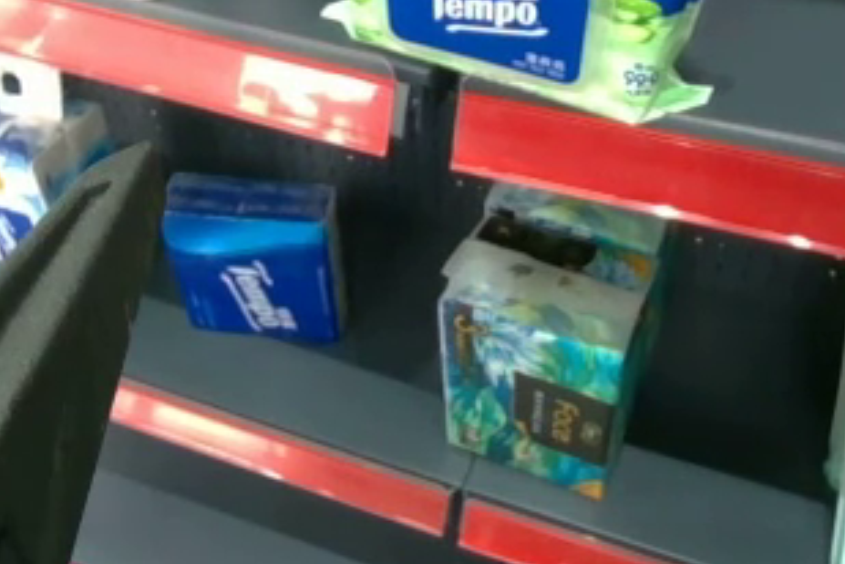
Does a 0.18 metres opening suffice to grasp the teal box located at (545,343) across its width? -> Yes.
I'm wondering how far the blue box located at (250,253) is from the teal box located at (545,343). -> 0.243 metres.
